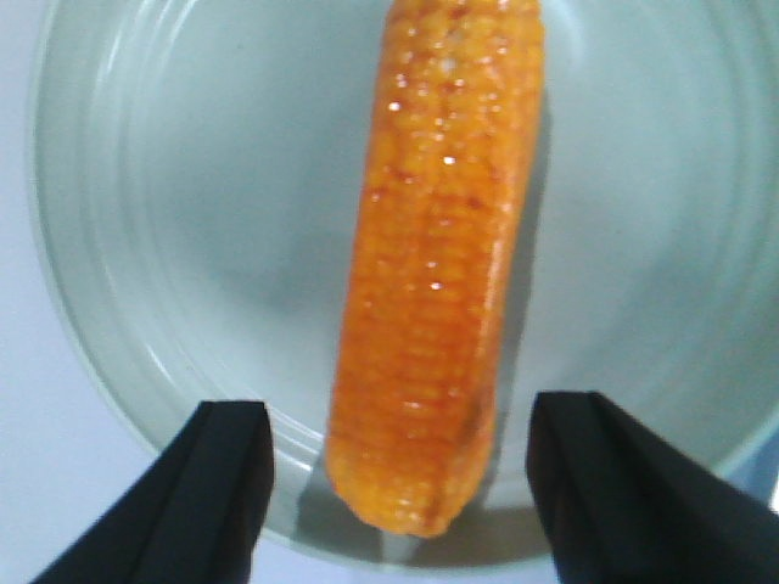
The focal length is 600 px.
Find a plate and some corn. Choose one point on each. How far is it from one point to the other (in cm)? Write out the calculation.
Plate: pixel (201, 124), depth ≈ 17.1 cm
Corn: pixel (460, 67), depth ≈ 11.7 cm
Gap in the image plane ≈ 6.7 cm
Depth gap = 17.1 - 11.7 = 5.4 cm
Distance = sqrt(gap in the image plane^2 + depth gap^2) = sqrt(6.7^2 + 5.4^2) = 8.6 cm
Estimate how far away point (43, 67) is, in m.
0.157
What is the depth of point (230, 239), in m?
0.175
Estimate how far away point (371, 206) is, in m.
0.127
